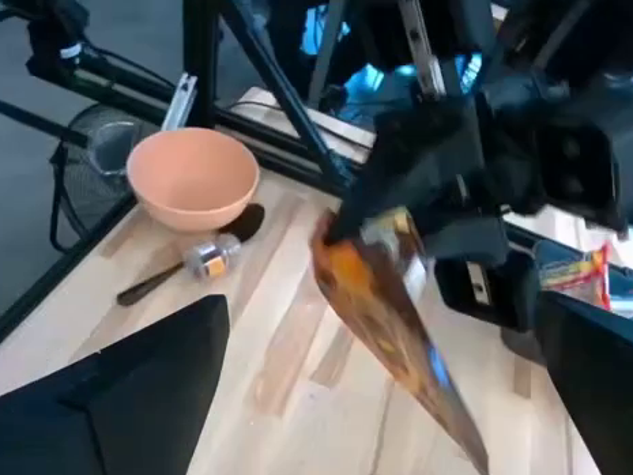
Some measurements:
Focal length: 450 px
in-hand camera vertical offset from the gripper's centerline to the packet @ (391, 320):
2.4 centimetres down.
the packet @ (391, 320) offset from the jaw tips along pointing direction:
4.0 centimetres.
